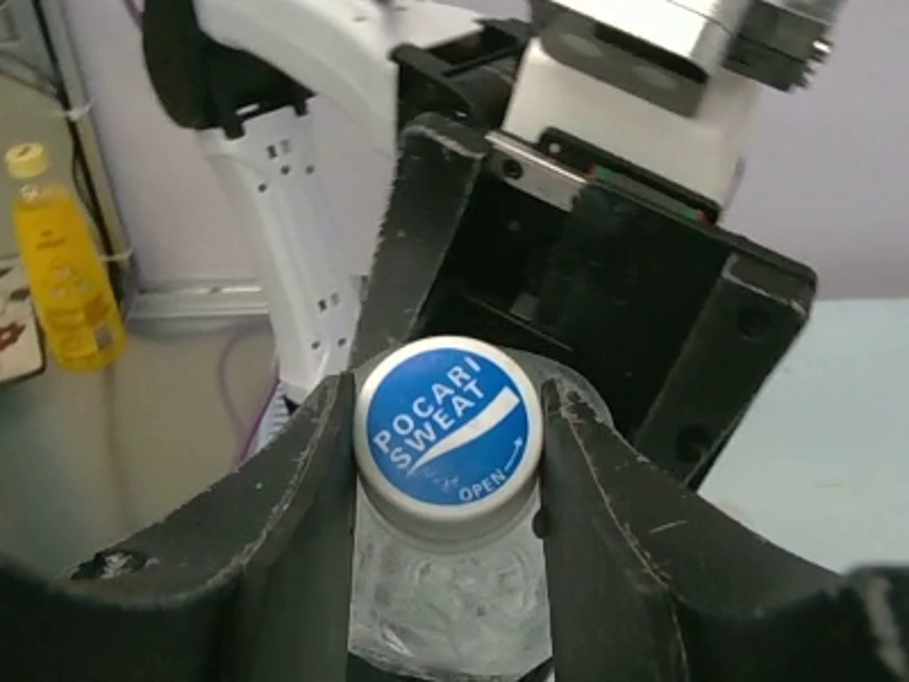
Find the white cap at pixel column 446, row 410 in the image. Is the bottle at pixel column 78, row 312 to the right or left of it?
left

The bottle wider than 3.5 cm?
yes

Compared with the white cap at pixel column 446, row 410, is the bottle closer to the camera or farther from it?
farther

